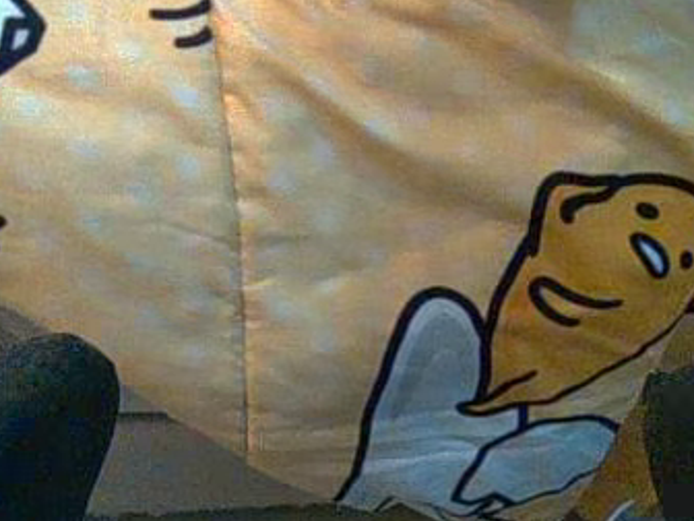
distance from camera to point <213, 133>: 14.3 inches.
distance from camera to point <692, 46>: 15.1 inches.
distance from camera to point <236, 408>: 16.5 inches.
